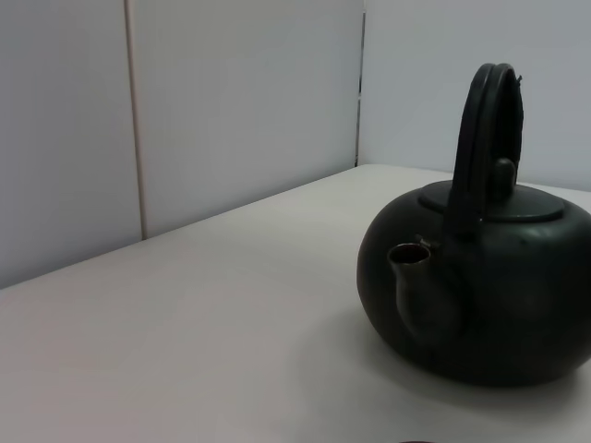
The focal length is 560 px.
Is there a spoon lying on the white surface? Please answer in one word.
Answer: No
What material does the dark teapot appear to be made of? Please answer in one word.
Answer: Ceramic
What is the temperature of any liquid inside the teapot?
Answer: The temperature of any liquid inside the teapot cannot be determined from the photo.
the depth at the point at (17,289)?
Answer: 0.394 m.
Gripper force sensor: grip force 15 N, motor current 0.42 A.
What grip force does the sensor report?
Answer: 15 N
